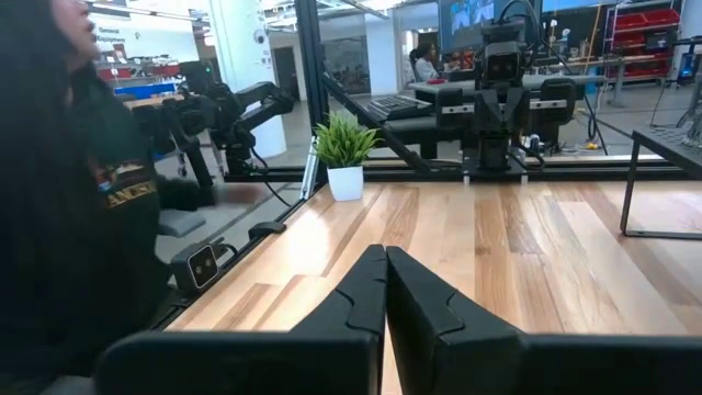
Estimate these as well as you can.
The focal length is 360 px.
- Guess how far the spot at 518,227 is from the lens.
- From the look of it, the spot at 518,227 is 20.2 inches from the camera.
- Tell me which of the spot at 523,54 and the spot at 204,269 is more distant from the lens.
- Between the spot at 523,54 and the spot at 204,269, the one lying at greater depth is the spot at 523,54.
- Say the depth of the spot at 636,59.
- The range from the camera to the spot at 636,59 is 151.5 inches.
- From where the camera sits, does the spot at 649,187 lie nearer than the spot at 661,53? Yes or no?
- yes
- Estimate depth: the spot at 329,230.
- The spot at 329,230 is at a depth of 22.3 inches.
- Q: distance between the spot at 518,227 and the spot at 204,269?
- The real-world distance between the spot at 518,227 and the spot at 204,269 is approximately 16.9 inches.
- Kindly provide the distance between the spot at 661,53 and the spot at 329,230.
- A straight line from the spot at 661,53 to the spot at 329,230 would be 193.7 inches long.
